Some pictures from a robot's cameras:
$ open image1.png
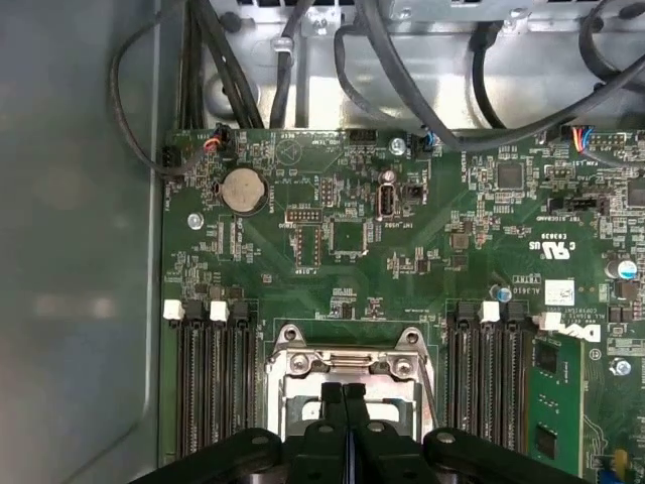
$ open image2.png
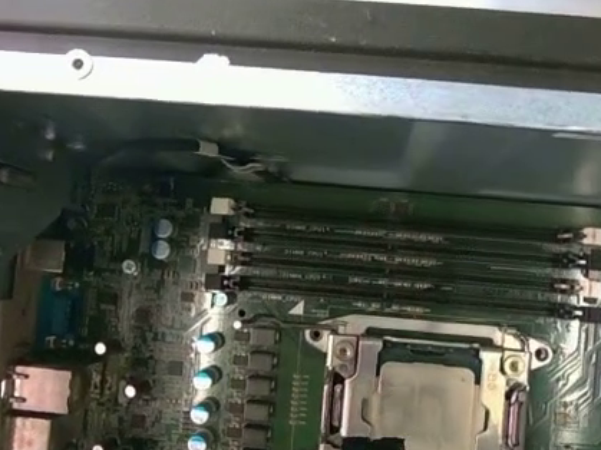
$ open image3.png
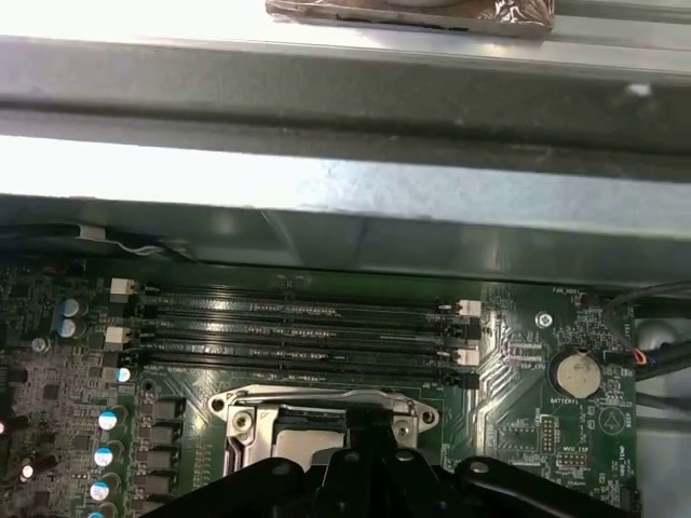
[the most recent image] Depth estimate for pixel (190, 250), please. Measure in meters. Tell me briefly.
0.183 m, roughly.
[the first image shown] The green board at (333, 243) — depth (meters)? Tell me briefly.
About 0.186 m.
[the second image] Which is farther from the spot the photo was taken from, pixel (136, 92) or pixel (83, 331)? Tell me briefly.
Pixel (83, 331) lies farther out.
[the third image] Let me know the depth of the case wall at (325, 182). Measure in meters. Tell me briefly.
Roughly 0.050 m.
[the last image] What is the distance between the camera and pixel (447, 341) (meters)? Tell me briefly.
Depth: 0.189 m.
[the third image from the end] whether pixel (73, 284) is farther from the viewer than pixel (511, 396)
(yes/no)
No
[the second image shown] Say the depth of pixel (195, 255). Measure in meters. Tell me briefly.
Its depth is about 0.246 m.
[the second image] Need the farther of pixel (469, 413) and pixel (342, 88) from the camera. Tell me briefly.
Pixel (469, 413), I'd say.
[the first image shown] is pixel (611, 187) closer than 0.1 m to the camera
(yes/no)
No
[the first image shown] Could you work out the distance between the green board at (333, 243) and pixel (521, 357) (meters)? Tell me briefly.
They're about 0.097 m apart.
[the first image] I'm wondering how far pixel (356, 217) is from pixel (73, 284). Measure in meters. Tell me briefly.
Just about 0.116 m.
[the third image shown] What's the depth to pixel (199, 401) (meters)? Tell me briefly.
Roughly 0.189 m.
